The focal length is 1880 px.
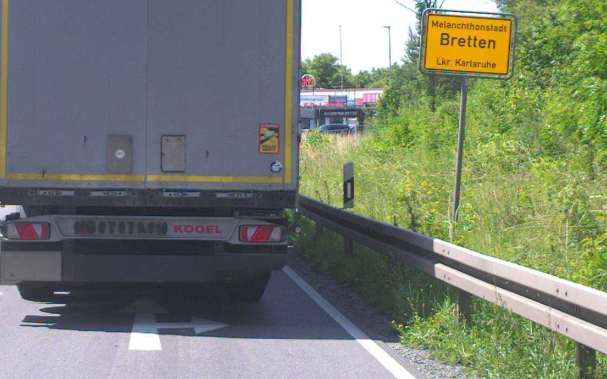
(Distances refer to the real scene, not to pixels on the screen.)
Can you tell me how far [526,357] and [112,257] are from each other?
5.41 meters

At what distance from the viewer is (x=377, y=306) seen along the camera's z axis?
61.0 ft

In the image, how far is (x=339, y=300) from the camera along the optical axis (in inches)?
743

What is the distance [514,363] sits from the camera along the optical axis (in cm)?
1167

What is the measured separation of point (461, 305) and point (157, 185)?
8.58ft

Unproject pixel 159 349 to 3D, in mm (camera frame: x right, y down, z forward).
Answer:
(-1084, 1193, 14160)

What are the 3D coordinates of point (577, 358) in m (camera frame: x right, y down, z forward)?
(1.56, 0.96, 10.80)

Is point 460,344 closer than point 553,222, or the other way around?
point 460,344

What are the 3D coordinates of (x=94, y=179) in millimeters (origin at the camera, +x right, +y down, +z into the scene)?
(-1688, -78, 15140)

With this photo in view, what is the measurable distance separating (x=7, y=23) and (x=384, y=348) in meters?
3.92

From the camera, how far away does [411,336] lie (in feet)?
50.6

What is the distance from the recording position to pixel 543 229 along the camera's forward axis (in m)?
23.8

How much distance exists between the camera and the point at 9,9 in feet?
48.2

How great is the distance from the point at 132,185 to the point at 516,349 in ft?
16.0

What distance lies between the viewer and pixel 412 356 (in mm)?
14331

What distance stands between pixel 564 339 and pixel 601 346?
3.49 ft

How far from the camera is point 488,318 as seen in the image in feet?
47.1

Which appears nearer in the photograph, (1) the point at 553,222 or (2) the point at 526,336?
(2) the point at 526,336

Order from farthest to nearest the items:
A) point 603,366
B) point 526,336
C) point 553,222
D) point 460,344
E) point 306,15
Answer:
point 553,222, point 306,15, point 460,344, point 526,336, point 603,366

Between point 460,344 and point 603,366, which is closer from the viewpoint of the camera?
point 603,366

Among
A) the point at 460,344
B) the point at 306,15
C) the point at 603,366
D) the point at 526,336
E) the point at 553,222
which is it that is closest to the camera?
the point at 603,366

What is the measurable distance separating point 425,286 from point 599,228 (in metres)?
5.30

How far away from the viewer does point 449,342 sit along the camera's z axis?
14.4 metres
